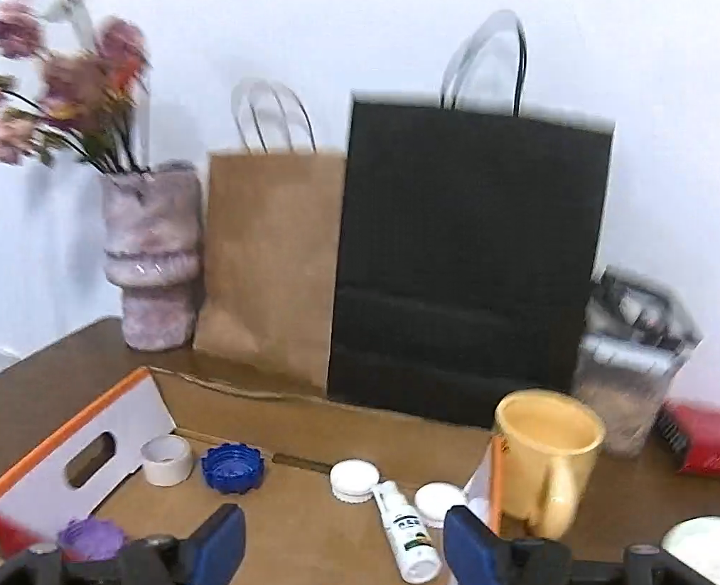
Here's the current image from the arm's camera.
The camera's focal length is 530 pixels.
Please estimate how far the white spray bottle seen at (406, 536) lies from the yellow mug seen at (548, 454). Give it in inches. Just the number. -> 5.0
For this photo, is the tape roll seen at (165, 459) or the white spray bottle seen at (406, 536) closer to the camera? -> white spray bottle
Q: distance between the tape roll seen at (165, 459) and the blue lid seen at (233, 468) (inches)? Just the number. -> 2.7
The yellow mug seen at (548, 454) — depth (inches)? Just the number. -> 14.8
